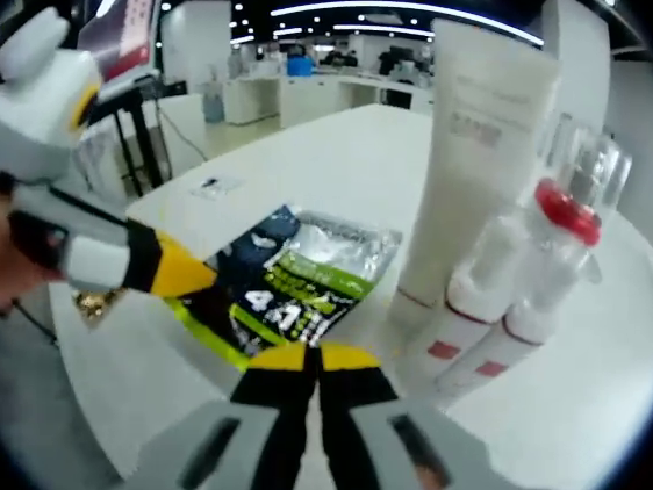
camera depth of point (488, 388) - 0.125 m
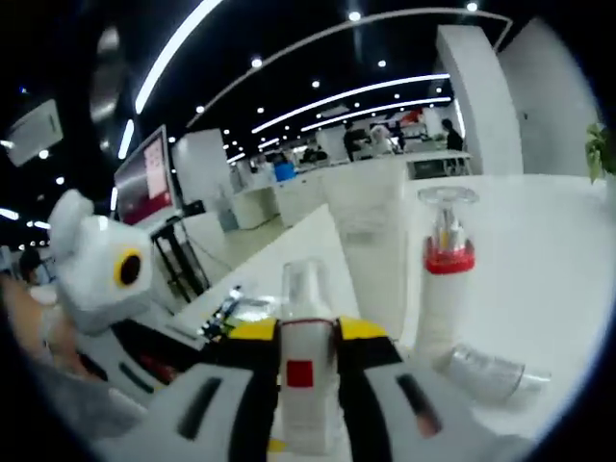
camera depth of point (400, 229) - 0.123 m
